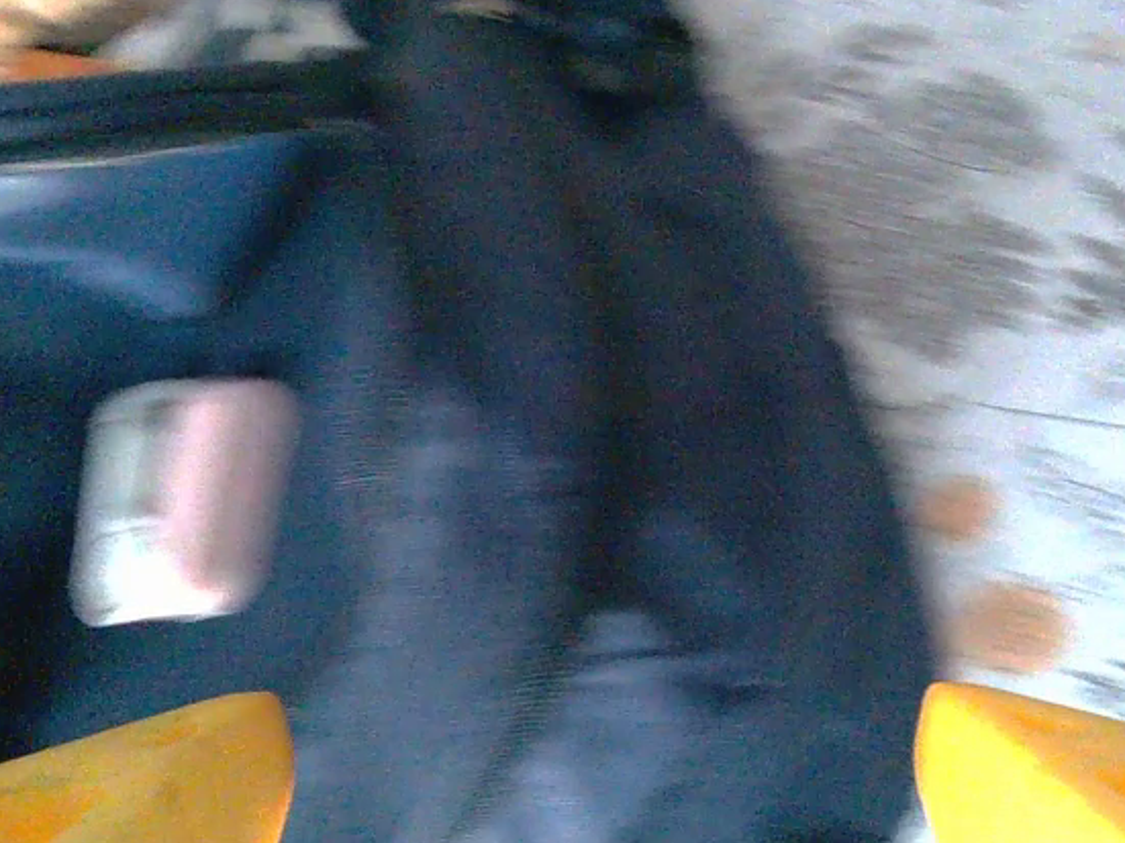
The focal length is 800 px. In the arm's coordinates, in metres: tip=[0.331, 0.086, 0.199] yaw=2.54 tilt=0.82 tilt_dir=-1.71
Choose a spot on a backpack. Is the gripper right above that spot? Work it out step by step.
Backpack: at (584, 629)
Going straight down, the gripper lands at: (761, 694)
Error right in the image ≈ -0.026 m
Error up in the image ≈ 0.013 m
Image right, in the arm's axes = (cos(yaw), sin(yaw)) = (cos(2.54), sin(2.54)) = (-0.824, 0.566)
Image up, in the arm's axes = (-sin(yaw), cos(yaw)) = (-0.566, -0.824)
Move = error right × image right + error up × image up = -0.026 × (-0.824, 0.566) + 0.013 × (-0.566, -0.824) = (0.014, -0.025) m
New position = tip + move = (0.331, 0.086) + (0.014, -0.025) = (0.345, 0.061) m
Length of the move = √(0.014² + (-0.025)²) = 0.029 m
Lined up (within 0.02 m)? 0.029 ≥ 0.02, so no
